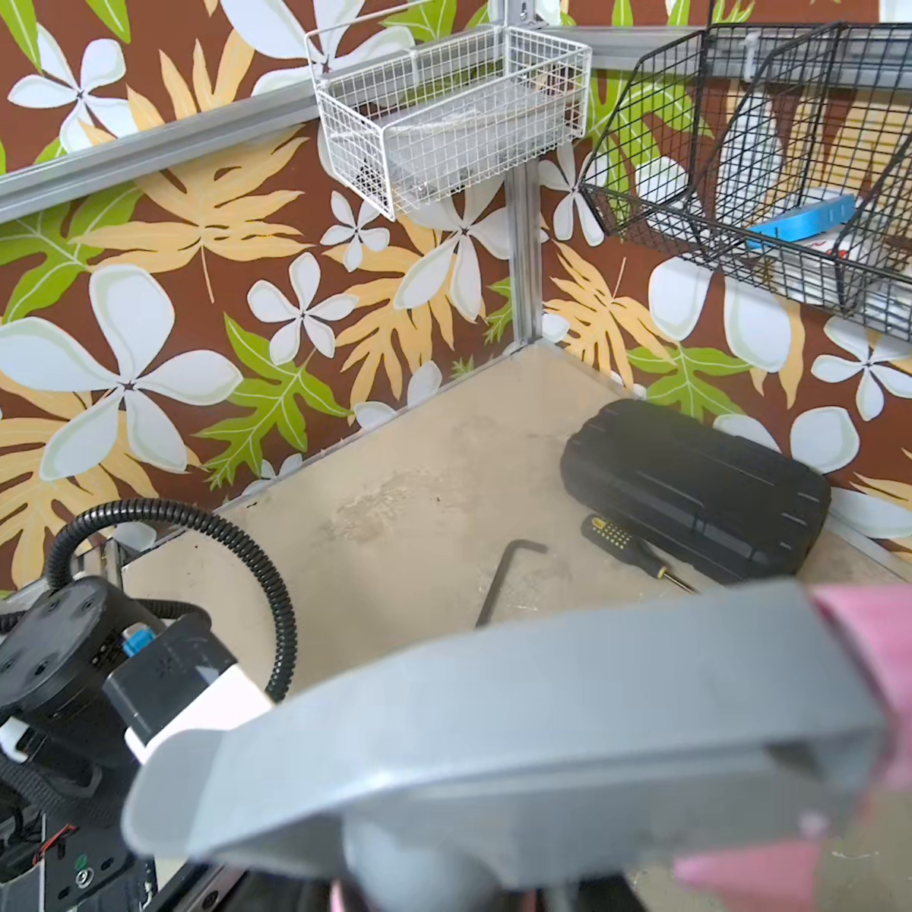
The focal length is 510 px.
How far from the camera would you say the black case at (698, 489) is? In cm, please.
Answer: About 52.1 cm.
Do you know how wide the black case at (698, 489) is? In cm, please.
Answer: About 14.2 cm.
